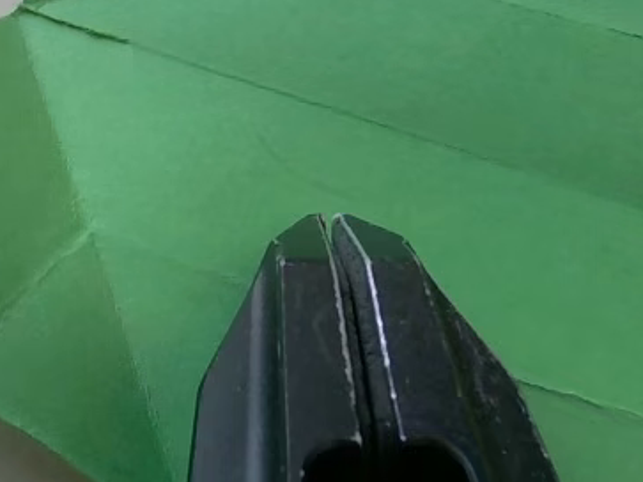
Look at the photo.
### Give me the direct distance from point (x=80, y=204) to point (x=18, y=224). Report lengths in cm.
1.0 centimeters

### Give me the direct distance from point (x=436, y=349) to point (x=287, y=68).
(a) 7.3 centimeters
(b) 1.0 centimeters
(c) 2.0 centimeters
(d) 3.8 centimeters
a

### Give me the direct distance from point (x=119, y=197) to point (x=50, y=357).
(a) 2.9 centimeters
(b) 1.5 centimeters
a

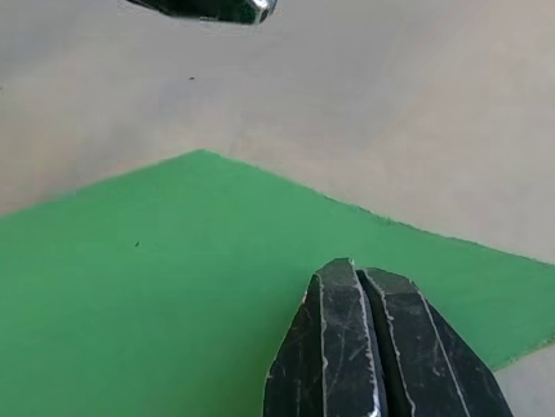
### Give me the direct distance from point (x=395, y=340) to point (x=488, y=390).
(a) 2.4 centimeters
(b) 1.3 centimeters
b

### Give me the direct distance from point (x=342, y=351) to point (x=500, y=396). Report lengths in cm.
2.1 centimeters

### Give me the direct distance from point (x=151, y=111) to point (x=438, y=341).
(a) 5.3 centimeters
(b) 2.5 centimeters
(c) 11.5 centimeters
c

